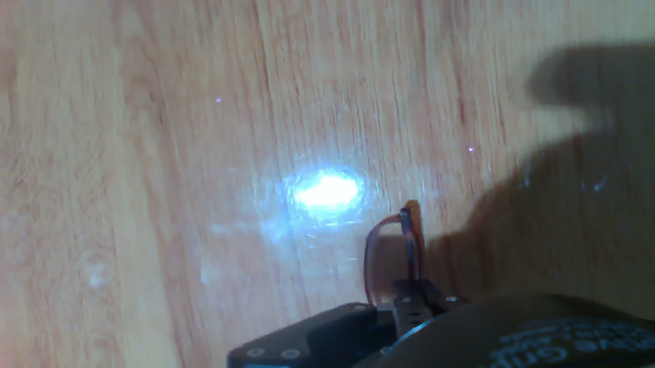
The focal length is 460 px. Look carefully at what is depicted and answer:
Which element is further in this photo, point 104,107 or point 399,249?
point 104,107

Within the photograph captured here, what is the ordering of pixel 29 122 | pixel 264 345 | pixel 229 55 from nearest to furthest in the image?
pixel 264 345 < pixel 229 55 < pixel 29 122

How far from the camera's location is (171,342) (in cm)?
25.7

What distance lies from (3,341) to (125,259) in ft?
0.328

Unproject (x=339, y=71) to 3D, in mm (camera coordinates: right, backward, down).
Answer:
(3, -230, -57)

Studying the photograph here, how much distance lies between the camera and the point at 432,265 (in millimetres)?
228

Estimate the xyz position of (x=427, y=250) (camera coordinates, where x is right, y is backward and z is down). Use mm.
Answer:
(46, -228, 32)

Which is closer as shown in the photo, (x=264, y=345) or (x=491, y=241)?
(x=264, y=345)

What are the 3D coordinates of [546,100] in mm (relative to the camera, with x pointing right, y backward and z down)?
(97, -214, -39)

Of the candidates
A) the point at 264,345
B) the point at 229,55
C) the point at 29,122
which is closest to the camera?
the point at 264,345

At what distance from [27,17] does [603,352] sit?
1.011 ft

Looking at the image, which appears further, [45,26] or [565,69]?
[45,26]

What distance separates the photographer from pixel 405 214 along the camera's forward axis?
9.01 inches

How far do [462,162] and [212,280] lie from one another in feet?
0.474

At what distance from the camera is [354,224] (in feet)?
0.768

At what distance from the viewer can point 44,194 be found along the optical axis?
266 millimetres

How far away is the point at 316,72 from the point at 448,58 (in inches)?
2.53

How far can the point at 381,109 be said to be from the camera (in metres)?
0.227

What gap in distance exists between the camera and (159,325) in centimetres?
25.8

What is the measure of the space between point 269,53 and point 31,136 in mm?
148

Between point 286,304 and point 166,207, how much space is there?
0.275 ft

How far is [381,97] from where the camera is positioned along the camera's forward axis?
0.745 ft

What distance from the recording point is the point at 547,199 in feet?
0.711
